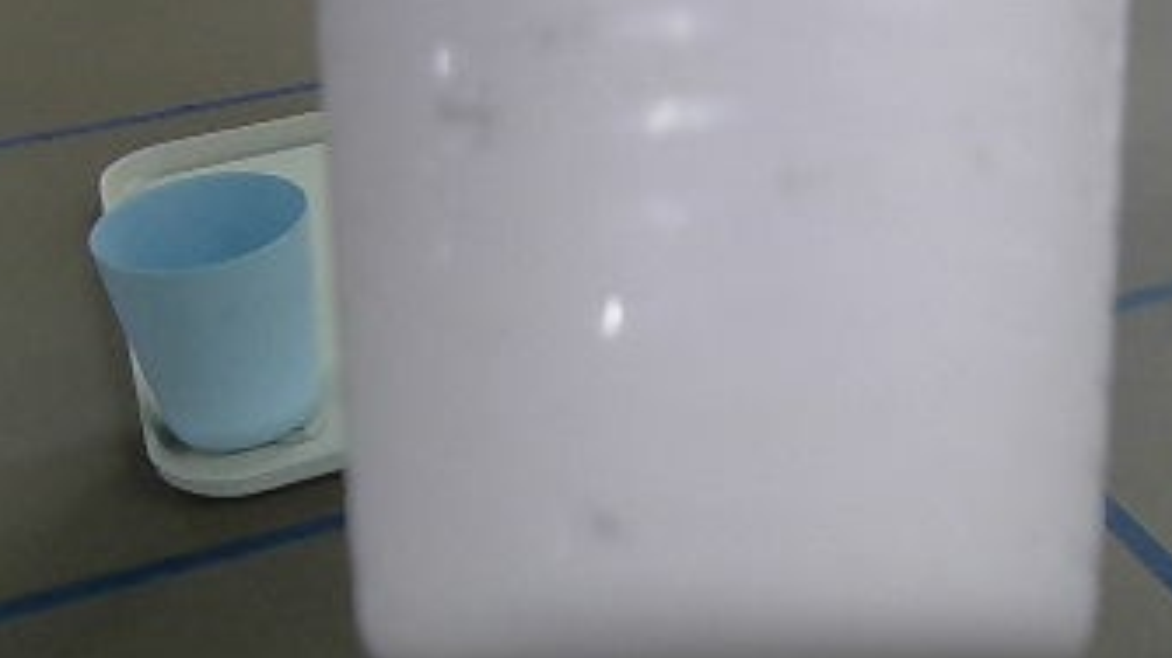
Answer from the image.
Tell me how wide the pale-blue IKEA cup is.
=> around 6.8 cm
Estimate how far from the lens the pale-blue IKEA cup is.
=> around 58.1 cm
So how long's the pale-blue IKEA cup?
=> around 10.8 cm
